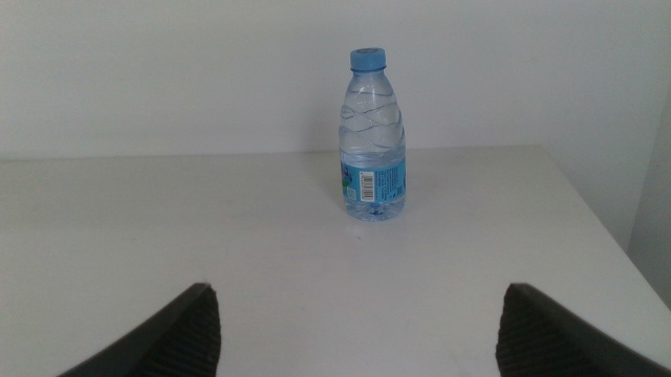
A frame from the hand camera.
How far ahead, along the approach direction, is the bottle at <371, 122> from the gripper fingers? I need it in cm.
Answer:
34.0 centimetres
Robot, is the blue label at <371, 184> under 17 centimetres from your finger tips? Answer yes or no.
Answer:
no
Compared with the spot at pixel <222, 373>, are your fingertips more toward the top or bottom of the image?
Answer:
top
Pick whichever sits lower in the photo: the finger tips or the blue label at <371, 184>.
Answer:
the finger tips
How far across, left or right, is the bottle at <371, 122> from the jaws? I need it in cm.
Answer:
2.6 centimetres right
